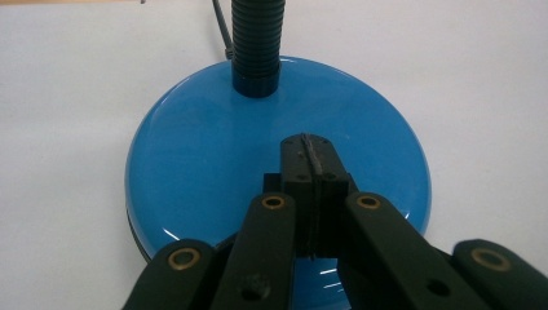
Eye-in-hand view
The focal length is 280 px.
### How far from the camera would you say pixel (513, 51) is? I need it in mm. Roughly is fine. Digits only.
234

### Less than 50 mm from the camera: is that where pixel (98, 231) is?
No

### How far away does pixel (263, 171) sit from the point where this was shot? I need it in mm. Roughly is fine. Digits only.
115

